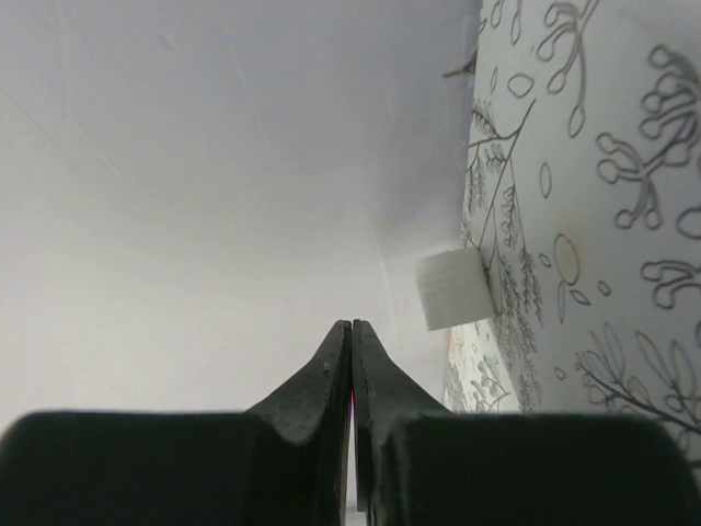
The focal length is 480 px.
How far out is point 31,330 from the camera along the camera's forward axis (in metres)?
0.159

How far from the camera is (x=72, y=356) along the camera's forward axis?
0.178 metres

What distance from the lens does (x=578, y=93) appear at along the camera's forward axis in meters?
0.063

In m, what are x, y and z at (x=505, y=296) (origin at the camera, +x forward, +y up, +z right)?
(0.120, -0.009, 0.039)

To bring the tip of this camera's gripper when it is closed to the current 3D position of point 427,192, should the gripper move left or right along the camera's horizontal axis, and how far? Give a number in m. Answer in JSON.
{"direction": "right", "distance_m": 0.022}

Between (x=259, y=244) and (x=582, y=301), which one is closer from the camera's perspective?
(x=582, y=301)

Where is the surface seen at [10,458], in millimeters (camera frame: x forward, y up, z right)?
(32, -13, -23)

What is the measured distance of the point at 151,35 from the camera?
86 millimetres

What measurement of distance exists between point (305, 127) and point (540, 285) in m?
0.063

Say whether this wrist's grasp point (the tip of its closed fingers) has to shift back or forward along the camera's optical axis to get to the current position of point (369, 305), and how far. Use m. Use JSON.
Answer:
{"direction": "forward", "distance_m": 0.045}

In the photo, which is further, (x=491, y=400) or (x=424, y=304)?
(x=491, y=400)

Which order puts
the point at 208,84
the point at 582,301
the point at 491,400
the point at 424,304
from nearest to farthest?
the point at 582,301, the point at 208,84, the point at 424,304, the point at 491,400

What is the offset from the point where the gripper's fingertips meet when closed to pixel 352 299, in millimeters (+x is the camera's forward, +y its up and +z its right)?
(38, 6, 0)

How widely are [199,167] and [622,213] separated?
0.300 feet

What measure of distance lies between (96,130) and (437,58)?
7.4 centimetres

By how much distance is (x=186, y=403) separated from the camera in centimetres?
24.0

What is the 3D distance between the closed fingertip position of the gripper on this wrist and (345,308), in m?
0.042

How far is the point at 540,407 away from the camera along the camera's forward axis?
0.111 meters

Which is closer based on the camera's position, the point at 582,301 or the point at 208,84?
the point at 582,301

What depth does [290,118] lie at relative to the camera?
10.8cm

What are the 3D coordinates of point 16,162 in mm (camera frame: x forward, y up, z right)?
(103, 22, -72)

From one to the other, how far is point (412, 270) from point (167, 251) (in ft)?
0.283

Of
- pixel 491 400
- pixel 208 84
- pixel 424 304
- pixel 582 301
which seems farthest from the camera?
pixel 491 400

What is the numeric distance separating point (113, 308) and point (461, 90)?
12.7 centimetres

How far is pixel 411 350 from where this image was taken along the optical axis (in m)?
0.247

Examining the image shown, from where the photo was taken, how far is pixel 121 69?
0.297 feet

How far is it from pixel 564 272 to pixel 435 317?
2.25 inches
